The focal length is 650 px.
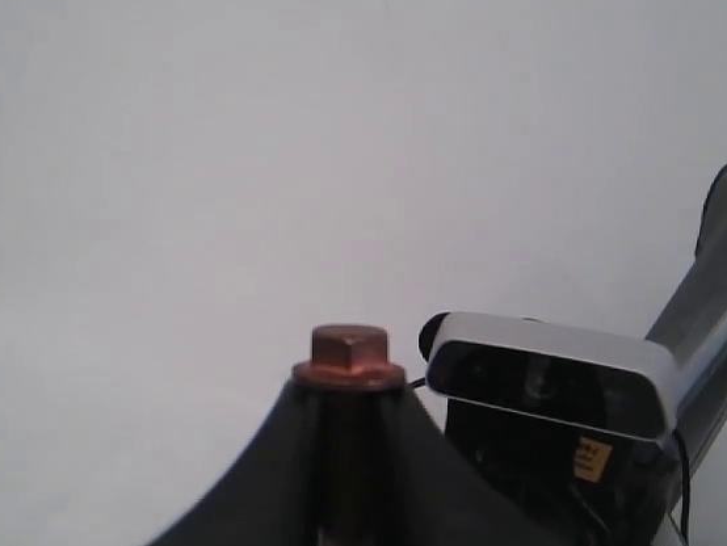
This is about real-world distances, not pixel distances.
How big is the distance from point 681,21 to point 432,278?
1.089ft

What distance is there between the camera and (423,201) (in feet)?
2.174

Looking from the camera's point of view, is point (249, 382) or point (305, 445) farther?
point (249, 382)

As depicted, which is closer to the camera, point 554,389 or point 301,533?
point 301,533

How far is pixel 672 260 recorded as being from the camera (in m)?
0.658

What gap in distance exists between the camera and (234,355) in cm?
72.6

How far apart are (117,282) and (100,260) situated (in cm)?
3.0

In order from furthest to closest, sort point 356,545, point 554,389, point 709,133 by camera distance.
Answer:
point 709,133
point 554,389
point 356,545

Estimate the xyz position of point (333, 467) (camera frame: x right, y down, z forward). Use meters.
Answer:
(-0.005, 0.033, 0.110)

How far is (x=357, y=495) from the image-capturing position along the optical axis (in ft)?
0.362

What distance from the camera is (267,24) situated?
63.4 centimetres

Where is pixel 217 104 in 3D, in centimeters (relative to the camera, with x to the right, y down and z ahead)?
(-15.0, -17.3, 65.6)

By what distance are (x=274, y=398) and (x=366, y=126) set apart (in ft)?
1.044

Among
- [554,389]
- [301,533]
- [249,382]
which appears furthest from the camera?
[249,382]

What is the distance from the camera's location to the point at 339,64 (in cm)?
63.8

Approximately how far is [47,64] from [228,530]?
70.7cm

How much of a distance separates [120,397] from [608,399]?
0.575 metres

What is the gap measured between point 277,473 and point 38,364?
0.689 metres

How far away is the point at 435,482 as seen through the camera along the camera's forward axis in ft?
0.270

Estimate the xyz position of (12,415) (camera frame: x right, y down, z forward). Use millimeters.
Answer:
(-322, 131, 594)

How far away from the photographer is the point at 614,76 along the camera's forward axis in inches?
24.28

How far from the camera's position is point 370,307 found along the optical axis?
0.698m

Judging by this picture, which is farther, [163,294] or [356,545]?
[163,294]
